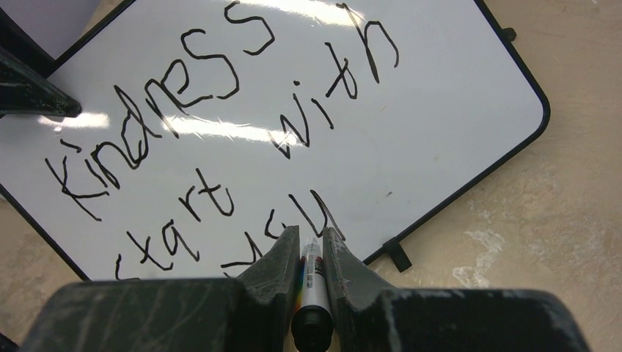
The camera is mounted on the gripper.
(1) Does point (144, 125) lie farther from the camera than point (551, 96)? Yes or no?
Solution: No
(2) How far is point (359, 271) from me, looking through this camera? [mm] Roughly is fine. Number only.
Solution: 91
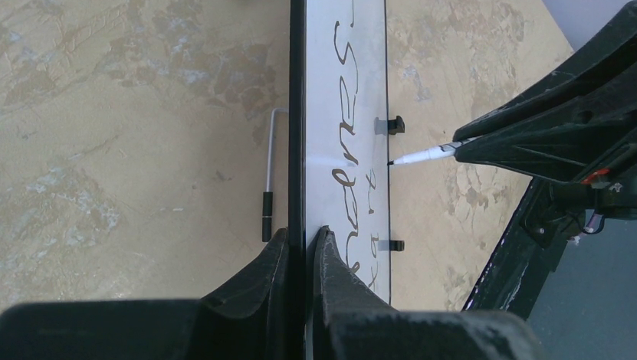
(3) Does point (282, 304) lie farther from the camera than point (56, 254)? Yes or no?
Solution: No
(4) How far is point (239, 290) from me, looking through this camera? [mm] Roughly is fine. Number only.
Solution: 81
